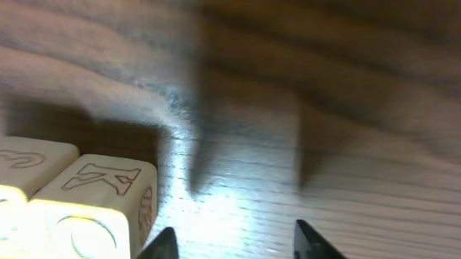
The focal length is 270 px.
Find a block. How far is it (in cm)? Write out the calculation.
Pixel: (92, 208)
Edge pixels: (30, 208), (152, 223)
Apparent size = √((152 - 30)² + (223 - 208)²) = 123 px
True size ≈ 3.8 cm
Depth = focal length × true size / apparent size = 270 × 3.8 / 123 = 8.3 cm
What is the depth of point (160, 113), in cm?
9.6
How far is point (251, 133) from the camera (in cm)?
9.7
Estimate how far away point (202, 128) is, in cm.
9.8
